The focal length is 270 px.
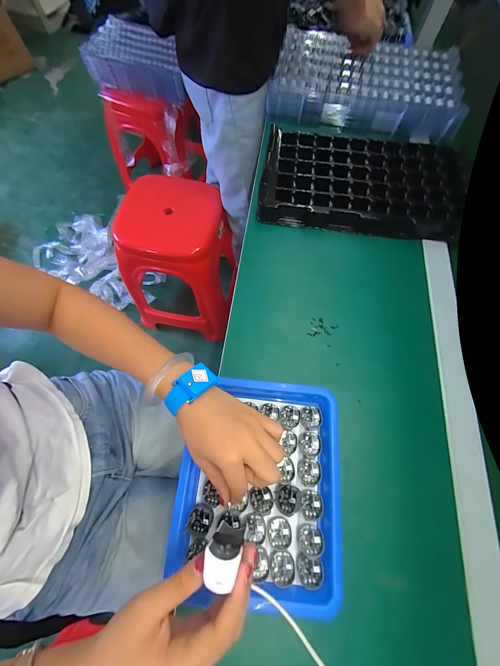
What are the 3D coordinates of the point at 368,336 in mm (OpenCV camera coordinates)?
(173, 5, 395)

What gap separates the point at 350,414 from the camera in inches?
13.64

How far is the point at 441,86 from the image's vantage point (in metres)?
0.530

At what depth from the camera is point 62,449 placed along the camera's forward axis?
33.5cm

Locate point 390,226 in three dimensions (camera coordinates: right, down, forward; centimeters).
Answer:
(22.8, -17.3, 44.0)

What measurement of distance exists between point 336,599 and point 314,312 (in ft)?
1.040

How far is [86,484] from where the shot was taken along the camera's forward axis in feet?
1.111

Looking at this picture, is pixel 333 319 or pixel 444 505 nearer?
pixel 444 505

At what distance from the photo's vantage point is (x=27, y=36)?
5.223 feet

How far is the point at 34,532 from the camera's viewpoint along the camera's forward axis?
0.956 feet

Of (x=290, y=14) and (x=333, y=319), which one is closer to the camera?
(x=333, y=319)

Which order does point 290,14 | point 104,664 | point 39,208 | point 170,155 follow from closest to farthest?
point 104,664 → point 290,14 → point 170,155 → point 39,208

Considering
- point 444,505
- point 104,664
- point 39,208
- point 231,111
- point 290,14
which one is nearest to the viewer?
point 104,664

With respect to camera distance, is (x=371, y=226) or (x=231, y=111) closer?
(x=371, y=226)

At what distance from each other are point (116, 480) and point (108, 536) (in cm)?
6.9

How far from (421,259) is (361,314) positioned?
6.26 inches

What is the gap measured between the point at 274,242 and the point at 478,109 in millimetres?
435

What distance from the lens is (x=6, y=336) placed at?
3.126 feet

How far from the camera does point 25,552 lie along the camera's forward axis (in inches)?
11.42

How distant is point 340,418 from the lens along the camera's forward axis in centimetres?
34.5

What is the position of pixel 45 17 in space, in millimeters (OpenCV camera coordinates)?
(-1167, -1806, 1544)

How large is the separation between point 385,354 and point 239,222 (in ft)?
2.006

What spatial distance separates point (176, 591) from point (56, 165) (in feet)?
5.664
